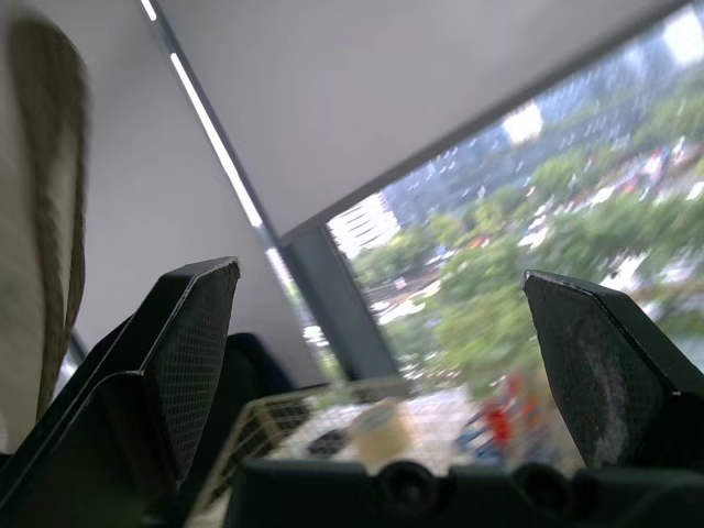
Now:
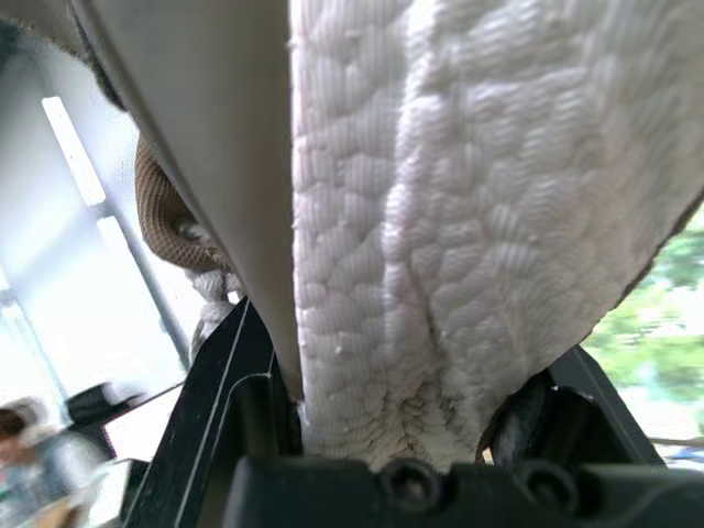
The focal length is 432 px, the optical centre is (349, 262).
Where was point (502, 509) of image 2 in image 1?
on the gripper
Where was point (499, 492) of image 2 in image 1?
on the gripper
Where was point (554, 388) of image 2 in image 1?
on the gripper
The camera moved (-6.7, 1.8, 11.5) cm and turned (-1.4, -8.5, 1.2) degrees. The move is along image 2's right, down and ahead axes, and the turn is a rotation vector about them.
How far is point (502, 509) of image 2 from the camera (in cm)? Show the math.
Same point in image 1: it moves with the camera, so can't triangulate
Depth by eye ≈ 5.0 cm
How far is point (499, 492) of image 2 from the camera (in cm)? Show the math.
Same point in image 1: it moves with the camera, so can't triangulate
Depth by eye ≈ 5.2 cm
